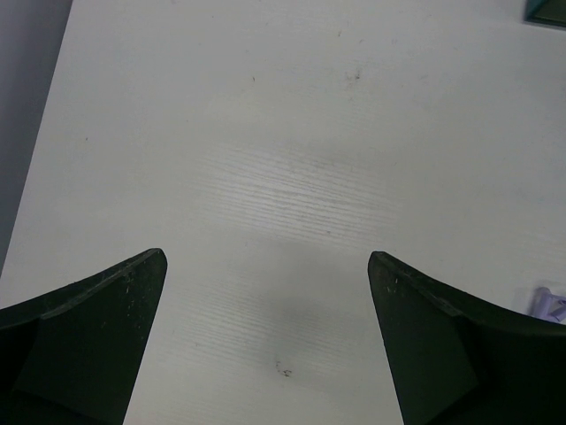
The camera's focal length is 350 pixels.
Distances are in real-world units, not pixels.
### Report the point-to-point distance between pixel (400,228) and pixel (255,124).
about 162 mm

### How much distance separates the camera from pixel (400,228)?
about 306 mm

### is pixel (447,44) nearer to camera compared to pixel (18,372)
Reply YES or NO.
NO

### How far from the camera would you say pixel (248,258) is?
about 313 mm

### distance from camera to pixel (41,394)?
about 74 mm

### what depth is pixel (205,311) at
about 314 mm

